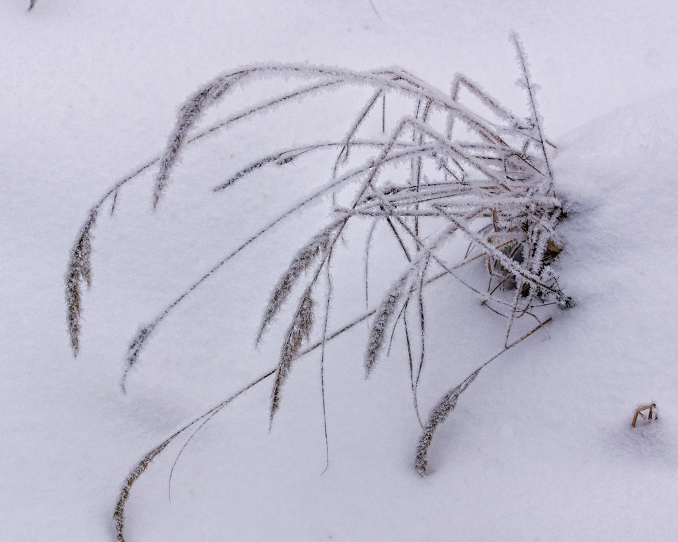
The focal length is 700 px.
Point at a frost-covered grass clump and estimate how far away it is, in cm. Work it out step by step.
Location: (395, 195)
Opposite edges: (70, 283), (551, 185)
Size in pixels = √((551 − 70)² + (283 − 185)²) = 491 px
True size ≈ 58.8 cm
Distance from the camera = focal length × true size ÷ size in pixels = 700 × 58.8 ÷ 491 = 83.8 cm
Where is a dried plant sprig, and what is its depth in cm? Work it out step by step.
Location: (452, 403)
Opposite edges: (414, 468), (550, 318)
Size in pixels = √((550 − 414)² + (468 − 318)²) = 202 px
True size ≈ 23.7 cm
Distance from the camera = focal length × true size ÷ size in pixels = 700 × 23.7 ÷ 202 = 82.1 cm
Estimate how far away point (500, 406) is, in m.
0.838
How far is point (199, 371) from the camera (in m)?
0.941
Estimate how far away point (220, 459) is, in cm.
88.9
